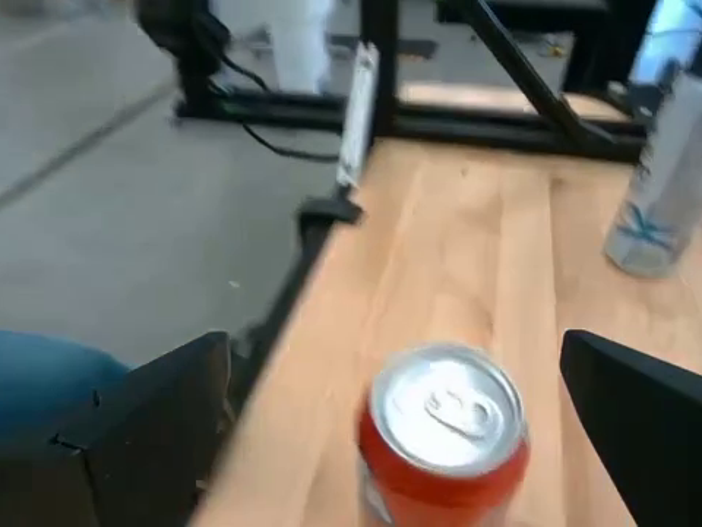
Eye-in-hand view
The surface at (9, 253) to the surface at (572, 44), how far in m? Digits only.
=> 1.825
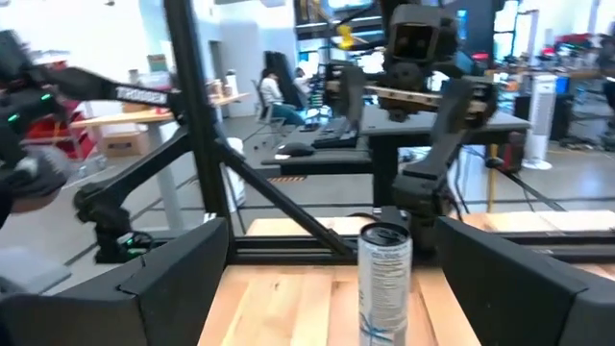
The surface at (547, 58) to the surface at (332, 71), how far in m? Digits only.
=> 4.798
